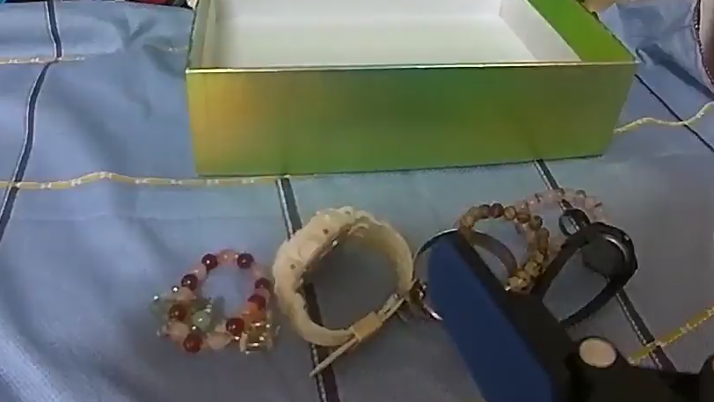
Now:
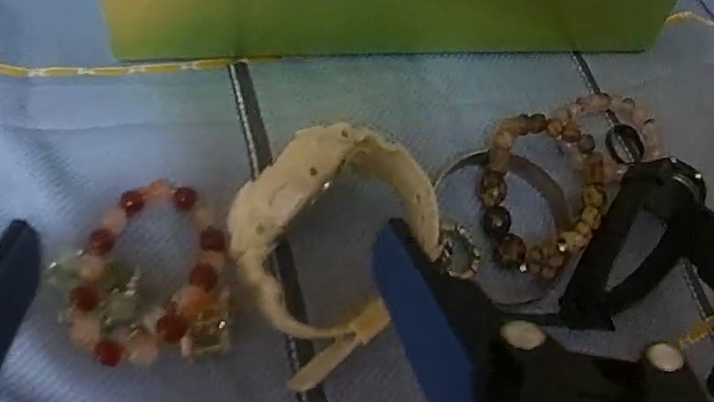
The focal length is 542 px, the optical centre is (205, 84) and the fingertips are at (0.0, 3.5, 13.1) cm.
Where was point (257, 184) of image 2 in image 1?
[290, 242]
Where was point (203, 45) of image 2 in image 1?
[258, 166]
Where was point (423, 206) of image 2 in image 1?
[404, 265]
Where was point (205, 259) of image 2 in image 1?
[257, 291]
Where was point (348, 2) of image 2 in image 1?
[358, 135]
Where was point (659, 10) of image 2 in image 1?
[608, 123]
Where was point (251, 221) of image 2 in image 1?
[287, 263]
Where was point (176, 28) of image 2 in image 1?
[240, 155]
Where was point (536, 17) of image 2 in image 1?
[508, 136]
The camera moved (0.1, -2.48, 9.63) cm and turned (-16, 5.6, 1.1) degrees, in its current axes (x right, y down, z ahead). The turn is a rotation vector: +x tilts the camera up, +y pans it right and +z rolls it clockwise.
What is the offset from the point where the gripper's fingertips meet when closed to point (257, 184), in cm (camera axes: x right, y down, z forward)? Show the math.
Match in image 1: (290, 242)
Lens distortion: too large to triangulate
Depth ≈ 14.5 cm
Right of the camera = (x − centre x) × depth / focal length = (257 − 205) × 14.5 / 542 = 1.4 cm
Down from the camera = (y − centre y) × depth / focal length = (184 − 84) × 14.5 / 542 = 2.7 cm
From the fingertips = (right, down, depth) − fingertips = (1.4, 2.7, 14.5) − (0.0, 3.5, 13.1) = (1.4, -0.8, 1.4) cm
Between the fingers? no
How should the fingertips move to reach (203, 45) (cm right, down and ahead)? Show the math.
Match in image 1: (258, 166)
Lens distortion: small
With the camera's turn undone = (258, 166) rotated by (16, -5.6, -1.1) degrees = (205, 13)
Parallax in y = 13 − 45 = -32 px
Pixels from centre = 13 − 84 = -71 px
Depth = (focal length × move down − pixels from centre × move ahead) / parallax = (542 × (-2.48) − (-71) × 9.63) / (-32) = (-1344.16 − (-683.73)) / (-32) = -660.43 / (-32) = 20.6 cm
Right of the camera = (x − centre x) × depth / focal length = (203 − 205) × 20.6 / 542 = -0.1 cm
Down from the camera = (y − centre y) × depth / focal length = (45 − 84) × 20.6 / 542 = -1.5 cm
From the fingertips = (right, down, depth) − fingertips = (-0.1, -1.5, 20.6) − (0.0, 3.5, 13.1) = (-0.1, -5.0, 7.5) cm
Between the fingers? no
